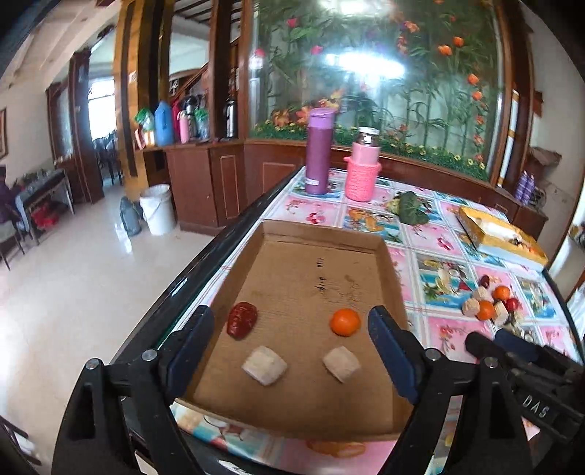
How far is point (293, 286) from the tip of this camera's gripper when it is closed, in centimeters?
16.9

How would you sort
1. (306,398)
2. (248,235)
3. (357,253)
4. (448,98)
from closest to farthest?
(306,398) < (357,253) < (248,235) < (448,98)

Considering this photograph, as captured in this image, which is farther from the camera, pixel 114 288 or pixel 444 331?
pixel 114 288

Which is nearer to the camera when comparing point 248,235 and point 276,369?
point 276,369

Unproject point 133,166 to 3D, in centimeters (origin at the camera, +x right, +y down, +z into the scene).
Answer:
(-148.4, -74.5, 163.5)

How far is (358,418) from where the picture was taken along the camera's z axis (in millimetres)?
156

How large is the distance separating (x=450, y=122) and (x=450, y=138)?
11.3 centimetres

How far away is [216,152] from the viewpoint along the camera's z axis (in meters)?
1.350

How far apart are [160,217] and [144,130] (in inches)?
30.12

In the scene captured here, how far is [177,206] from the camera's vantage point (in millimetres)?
1652

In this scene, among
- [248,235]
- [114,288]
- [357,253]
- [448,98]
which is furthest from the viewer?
[114,288]

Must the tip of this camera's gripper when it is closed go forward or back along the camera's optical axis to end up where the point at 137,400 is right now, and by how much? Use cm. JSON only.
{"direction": "back", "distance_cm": 8.7}

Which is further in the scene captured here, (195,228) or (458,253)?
(195,228)

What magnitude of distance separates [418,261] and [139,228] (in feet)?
6.856

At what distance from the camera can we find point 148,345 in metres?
0.202

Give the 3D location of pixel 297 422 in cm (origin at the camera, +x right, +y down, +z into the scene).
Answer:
(0.5, 15.8, 15.5)

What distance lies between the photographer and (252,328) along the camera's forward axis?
24.0cm

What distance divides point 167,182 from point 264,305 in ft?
6.707

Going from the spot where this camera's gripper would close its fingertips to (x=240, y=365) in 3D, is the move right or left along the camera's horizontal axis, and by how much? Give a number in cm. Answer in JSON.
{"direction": "left", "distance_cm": 5.1}

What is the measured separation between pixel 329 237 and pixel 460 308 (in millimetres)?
247

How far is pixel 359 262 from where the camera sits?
34.5cm

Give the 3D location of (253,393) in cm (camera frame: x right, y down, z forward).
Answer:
(-3.6, 13.9, 17.7)

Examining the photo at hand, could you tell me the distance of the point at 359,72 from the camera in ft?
3.346

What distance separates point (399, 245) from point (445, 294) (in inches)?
5.26

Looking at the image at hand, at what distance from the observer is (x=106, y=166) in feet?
9.696

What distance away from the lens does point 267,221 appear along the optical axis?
1.232 ft

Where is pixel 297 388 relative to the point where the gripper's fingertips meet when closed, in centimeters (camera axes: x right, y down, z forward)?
(0.6, 10.1, 5.3)
